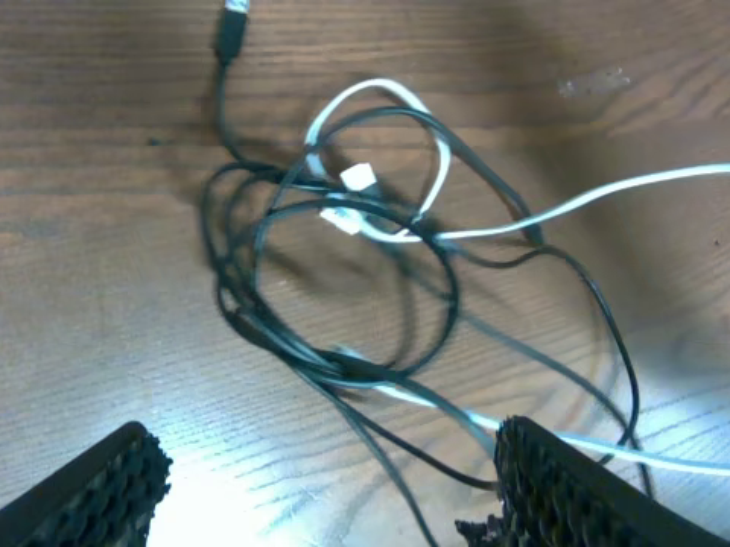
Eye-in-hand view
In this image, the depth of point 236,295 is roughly 11 in.
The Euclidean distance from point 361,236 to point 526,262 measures 5 in.
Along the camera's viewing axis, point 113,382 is 10 in out.
